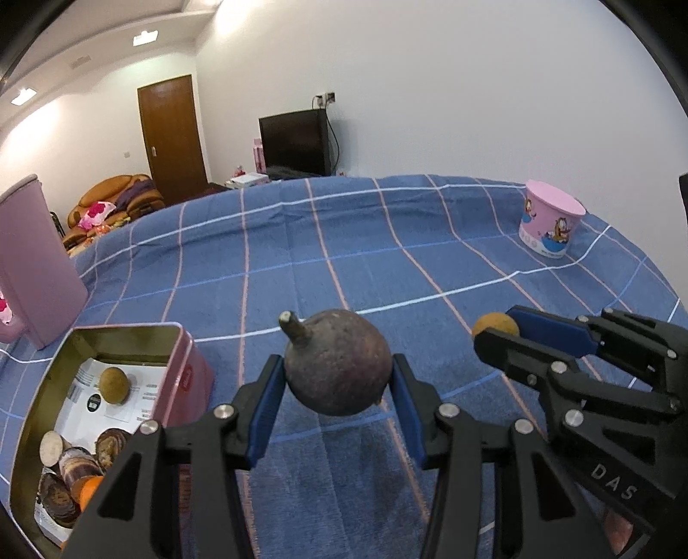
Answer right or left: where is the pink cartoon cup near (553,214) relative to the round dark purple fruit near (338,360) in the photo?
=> right
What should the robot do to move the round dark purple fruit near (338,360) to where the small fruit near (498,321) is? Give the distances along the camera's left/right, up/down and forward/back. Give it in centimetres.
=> right 8.3, up 1.0 and forward 2.2
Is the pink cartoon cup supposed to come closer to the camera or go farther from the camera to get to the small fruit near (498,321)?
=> closer
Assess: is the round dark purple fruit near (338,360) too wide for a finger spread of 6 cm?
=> No
